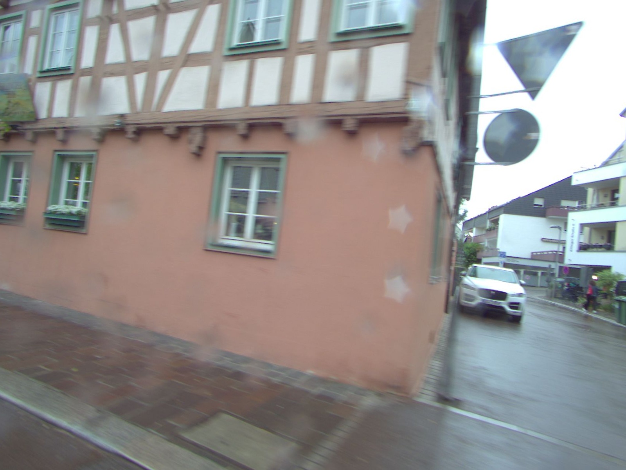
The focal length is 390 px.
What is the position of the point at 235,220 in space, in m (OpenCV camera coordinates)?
(-1.11, -0.19, 5.51)

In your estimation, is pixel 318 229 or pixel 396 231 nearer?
pixel 396 231

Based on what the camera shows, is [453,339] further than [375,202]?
Yes

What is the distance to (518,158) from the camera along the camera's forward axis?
162 inches

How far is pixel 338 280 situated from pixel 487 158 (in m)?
2.05

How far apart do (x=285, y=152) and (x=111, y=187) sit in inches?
121

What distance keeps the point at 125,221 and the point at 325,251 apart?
330cm

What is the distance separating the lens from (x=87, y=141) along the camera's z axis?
6.28 m

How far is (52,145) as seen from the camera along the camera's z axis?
21.7 ft

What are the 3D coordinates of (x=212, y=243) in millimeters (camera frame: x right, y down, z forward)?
(-1390, 107, 5303)

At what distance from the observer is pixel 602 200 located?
2907 cm

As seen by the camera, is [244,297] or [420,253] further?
[244,297]

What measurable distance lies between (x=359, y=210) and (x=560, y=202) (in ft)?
173

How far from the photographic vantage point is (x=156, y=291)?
5484 mm

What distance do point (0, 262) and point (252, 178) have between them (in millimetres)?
4994

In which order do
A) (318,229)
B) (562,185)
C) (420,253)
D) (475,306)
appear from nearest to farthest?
(420,253)
(318,229)
(475,306)
(562,185)

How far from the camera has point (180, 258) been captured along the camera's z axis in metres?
5.41

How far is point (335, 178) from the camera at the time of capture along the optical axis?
4.66 metres

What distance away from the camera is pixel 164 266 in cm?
549

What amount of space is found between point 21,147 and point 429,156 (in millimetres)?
7174

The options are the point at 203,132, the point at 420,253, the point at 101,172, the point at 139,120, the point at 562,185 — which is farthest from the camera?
the point at 562,185

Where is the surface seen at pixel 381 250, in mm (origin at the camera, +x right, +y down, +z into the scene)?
(777, 170, 4420)

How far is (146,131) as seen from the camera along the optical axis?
19.0 ft
